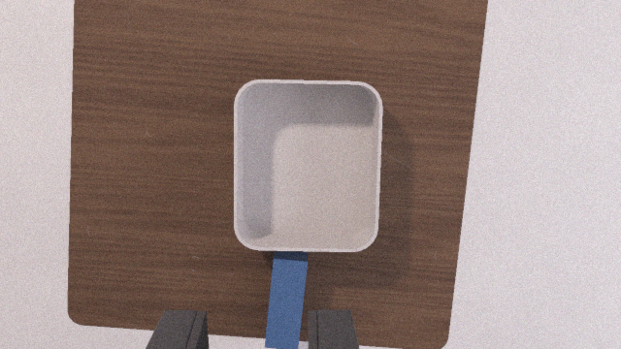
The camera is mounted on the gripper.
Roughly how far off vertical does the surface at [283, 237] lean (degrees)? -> 1
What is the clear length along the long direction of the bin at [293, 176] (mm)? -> 102
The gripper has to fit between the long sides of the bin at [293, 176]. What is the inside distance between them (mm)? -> 86
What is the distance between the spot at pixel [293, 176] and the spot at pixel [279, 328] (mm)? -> 100
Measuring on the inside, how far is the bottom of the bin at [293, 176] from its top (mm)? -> 36
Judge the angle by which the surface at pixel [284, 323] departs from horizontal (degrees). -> 0
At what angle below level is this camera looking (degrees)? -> 82
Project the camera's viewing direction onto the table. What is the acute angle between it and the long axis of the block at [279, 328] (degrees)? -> 8
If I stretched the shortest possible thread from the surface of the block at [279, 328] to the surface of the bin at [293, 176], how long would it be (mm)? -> 8
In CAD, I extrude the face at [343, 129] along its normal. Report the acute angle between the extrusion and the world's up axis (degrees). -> 0
